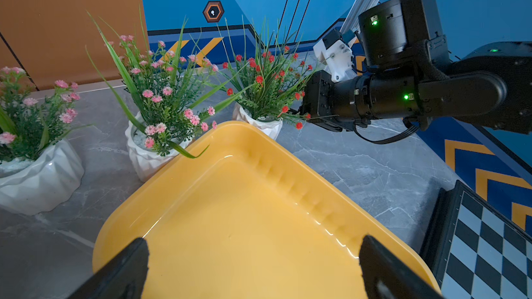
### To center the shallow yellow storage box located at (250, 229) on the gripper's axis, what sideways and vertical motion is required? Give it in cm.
left 0.8 cm, then down 18.5 cm

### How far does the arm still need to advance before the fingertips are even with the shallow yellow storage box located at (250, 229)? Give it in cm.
15.9 cm

